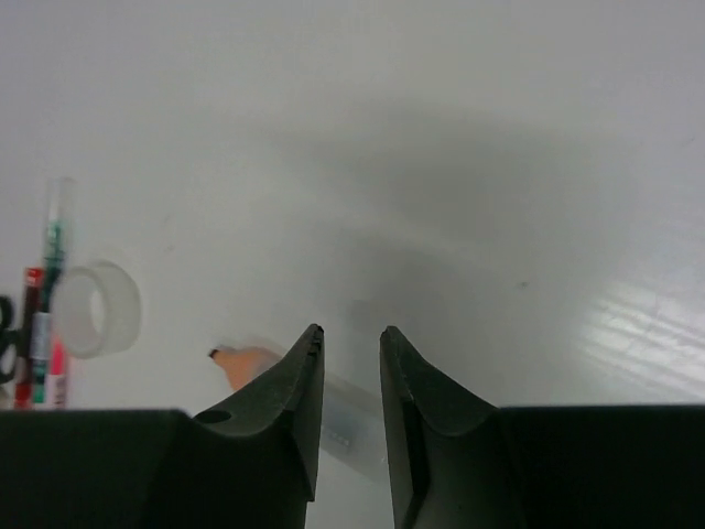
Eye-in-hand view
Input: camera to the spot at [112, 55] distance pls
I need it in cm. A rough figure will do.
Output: 24 cm.
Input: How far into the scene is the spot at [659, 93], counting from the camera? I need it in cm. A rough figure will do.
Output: 14 cm.
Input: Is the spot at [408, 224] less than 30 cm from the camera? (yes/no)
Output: Yes.
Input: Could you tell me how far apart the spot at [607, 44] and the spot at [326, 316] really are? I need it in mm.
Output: 146 mm.
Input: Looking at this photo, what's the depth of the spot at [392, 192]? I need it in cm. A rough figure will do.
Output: 18 cm.
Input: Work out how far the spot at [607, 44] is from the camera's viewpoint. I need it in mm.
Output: 146 mm.
